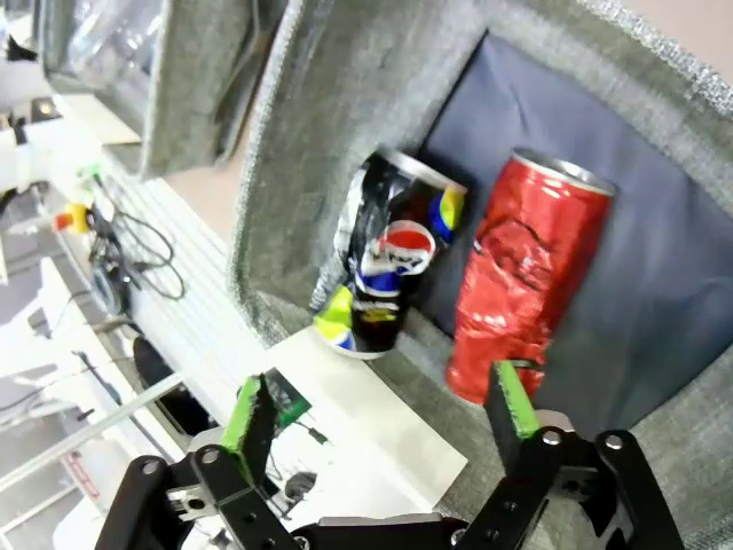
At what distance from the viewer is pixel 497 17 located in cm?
16.5

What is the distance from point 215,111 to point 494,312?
0.230 m

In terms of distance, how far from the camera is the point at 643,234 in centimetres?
17.6

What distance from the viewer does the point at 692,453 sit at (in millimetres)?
176

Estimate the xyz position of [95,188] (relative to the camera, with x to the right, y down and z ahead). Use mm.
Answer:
(-535, -186, 692)

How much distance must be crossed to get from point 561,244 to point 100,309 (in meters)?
0.963

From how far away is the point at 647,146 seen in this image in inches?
6.26

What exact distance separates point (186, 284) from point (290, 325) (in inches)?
19.92

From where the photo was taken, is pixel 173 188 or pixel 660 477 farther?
pixel 173 188

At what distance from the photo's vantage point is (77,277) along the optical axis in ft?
2.868

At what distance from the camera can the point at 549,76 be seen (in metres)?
0.173

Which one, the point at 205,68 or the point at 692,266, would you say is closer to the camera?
the point at 692,266

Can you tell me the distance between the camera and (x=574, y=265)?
0.164m

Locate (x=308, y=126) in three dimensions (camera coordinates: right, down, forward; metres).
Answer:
(-0.028, -0.075, 0.191)

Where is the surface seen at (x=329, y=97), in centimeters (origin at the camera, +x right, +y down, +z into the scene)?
(-1.8, -8.8, 18.6)

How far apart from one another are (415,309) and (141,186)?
0.608 meters

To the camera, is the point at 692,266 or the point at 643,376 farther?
the point at 643,376

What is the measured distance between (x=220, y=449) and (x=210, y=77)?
0.235 meters

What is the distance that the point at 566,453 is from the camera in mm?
91

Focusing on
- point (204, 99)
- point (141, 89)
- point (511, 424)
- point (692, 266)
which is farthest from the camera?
point (141, 89)

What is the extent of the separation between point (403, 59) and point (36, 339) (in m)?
1.043

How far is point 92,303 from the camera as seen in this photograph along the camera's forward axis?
83.2 cm

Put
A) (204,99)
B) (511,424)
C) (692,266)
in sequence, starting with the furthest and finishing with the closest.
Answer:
(204,99) → (692,266) → (511,424)
